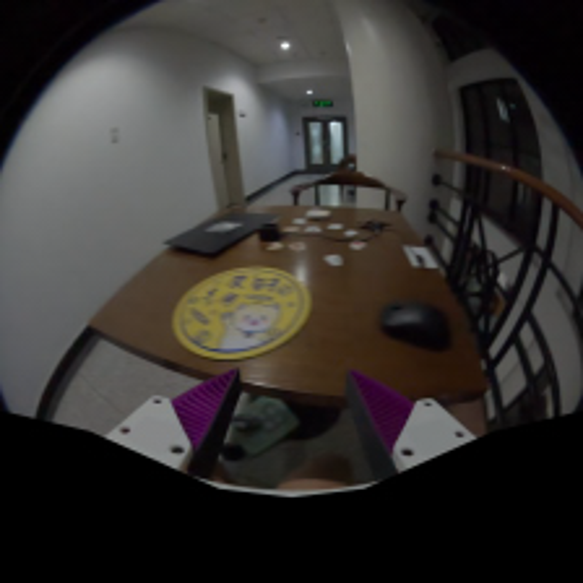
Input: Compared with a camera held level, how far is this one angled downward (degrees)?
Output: 35
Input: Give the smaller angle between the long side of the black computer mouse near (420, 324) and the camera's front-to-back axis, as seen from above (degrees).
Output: 64
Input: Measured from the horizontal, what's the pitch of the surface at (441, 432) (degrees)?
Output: 30
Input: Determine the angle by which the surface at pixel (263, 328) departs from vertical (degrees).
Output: 90
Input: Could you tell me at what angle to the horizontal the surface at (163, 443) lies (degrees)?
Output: 30
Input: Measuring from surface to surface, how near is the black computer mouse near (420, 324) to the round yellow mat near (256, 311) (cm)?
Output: 10.4
